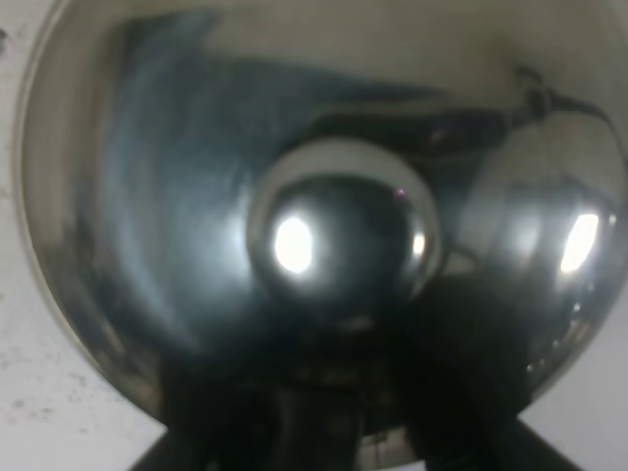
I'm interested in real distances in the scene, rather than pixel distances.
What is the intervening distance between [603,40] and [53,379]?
16.5 cm

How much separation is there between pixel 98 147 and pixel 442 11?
88mm

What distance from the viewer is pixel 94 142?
0.508ft

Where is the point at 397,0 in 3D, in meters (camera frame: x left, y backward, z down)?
(-0.020, -0.156, -0.056)

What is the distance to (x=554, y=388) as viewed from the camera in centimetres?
17.8

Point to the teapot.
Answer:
(179,188)

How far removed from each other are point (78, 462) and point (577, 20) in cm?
17.2

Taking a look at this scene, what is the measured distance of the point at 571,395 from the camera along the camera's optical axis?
0.586 feet

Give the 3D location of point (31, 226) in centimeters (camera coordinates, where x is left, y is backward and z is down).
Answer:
(7.1, -16.4, -0.2)

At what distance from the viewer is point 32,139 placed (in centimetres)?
16.0

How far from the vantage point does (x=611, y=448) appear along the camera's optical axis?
0.182 m

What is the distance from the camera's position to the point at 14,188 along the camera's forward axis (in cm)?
16.4

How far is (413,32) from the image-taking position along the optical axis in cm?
15.6

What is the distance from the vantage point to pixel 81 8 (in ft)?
0.508

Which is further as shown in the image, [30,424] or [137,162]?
[30,424]
